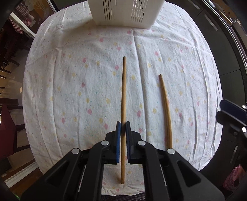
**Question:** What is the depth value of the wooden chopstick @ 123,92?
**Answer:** about 144 mm

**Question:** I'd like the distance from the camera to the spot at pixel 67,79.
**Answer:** about 159 mm

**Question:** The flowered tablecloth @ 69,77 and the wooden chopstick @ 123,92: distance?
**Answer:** about 110 mm

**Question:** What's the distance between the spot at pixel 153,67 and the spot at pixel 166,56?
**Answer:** about 44 mm

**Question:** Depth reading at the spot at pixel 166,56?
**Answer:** about 167 mm

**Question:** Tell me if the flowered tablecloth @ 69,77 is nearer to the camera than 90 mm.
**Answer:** no

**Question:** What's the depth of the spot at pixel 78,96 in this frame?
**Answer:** about 159 mm

